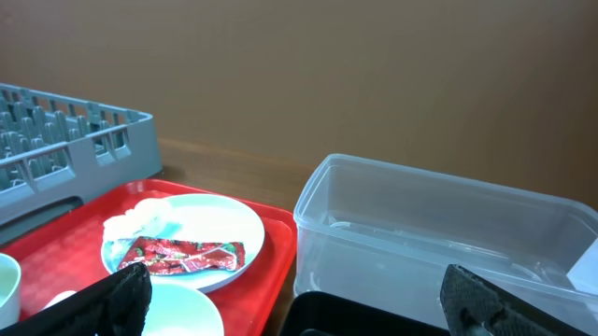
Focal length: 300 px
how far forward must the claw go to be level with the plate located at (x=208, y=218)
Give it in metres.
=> Around 0.281 m
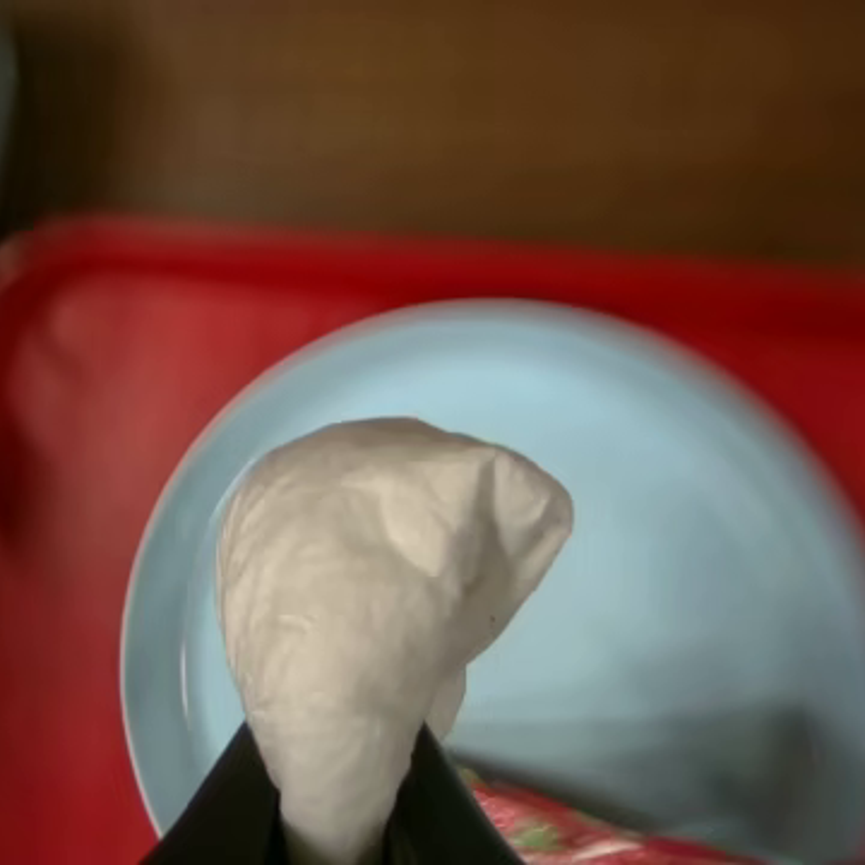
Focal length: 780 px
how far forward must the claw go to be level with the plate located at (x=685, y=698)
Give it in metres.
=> Around 0.066 m
